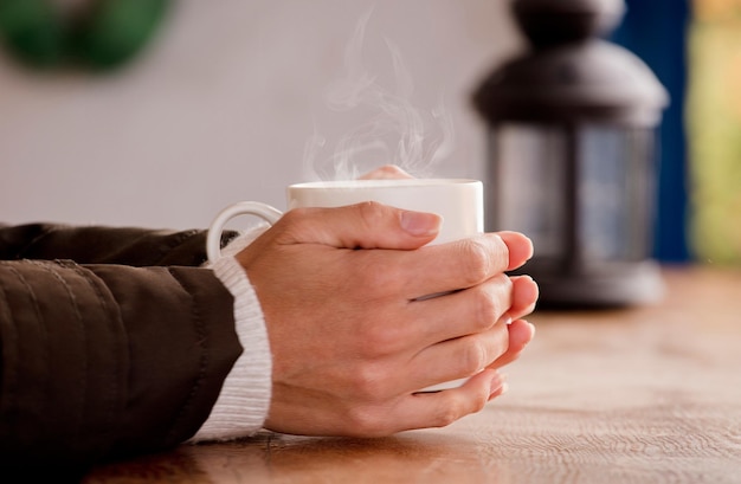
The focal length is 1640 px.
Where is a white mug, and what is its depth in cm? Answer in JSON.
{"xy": [384, 191], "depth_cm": 67.2}
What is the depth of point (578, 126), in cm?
135.1
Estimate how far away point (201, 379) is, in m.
0.641
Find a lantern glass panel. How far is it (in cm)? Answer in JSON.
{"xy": [614, 193], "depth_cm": 141.0}
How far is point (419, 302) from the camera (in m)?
0.668
